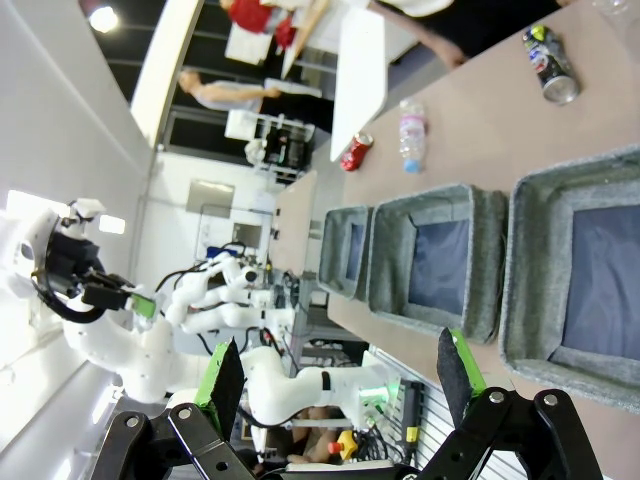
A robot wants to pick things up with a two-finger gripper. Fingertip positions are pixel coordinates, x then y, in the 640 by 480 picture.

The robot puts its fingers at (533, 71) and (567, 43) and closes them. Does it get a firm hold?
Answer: Yes

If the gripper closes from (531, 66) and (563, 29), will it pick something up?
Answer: Yes

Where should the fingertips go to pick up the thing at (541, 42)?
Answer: [[534, 77], [568, 40]]

